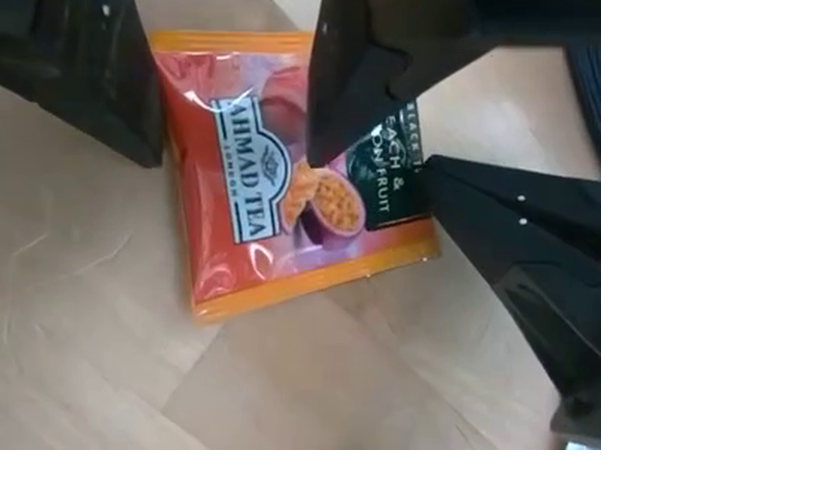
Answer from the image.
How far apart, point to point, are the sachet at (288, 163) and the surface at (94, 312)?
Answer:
5 cm
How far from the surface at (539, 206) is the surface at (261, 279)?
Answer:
7 cm
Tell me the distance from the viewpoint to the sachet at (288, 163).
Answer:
12 cm
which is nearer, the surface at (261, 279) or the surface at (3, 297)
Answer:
the surface at (3, 297)
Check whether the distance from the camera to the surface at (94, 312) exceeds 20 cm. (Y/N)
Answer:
N
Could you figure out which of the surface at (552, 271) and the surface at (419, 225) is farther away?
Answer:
the surface at (419, 225)
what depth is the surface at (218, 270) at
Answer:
11 cm
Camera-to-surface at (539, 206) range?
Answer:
12 cm
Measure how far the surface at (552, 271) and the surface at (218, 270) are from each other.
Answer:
7 cm
